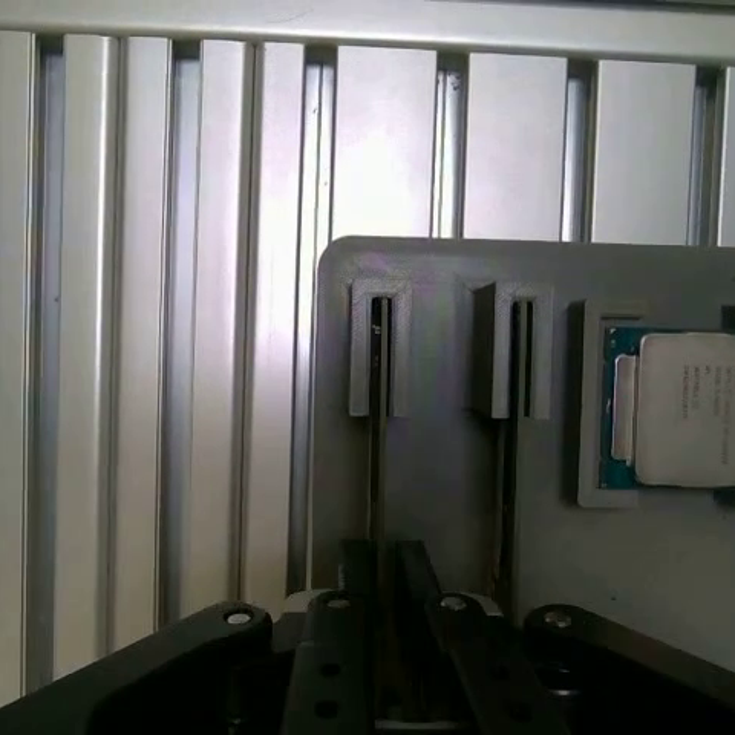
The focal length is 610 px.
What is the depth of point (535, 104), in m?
0.180
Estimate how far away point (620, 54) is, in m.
0.181
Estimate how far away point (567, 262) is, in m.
0.175
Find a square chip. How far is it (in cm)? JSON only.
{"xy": [697, 398], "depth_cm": 16.4}
